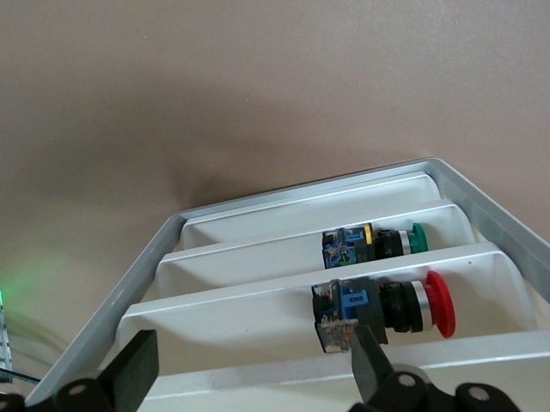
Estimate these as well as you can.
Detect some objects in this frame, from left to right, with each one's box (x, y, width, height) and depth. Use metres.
white compartment tray: [116, 242, 420, 132], 0.218 m
white compartment tray: [139, 330, 411, 82], 0.137 m
white compartment tray: [156, 200, 319, 98], 0.277 m
white compartment tray: [181, 173, 260, 77], 0.323 m

